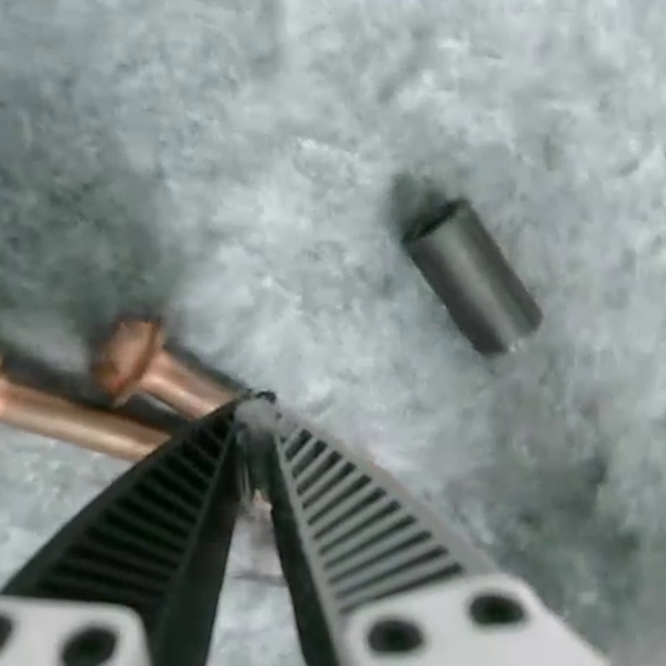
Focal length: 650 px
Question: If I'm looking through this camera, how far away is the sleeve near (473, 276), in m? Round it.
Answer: About 0.14 m

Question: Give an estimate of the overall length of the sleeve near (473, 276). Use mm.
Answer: About 39 mm

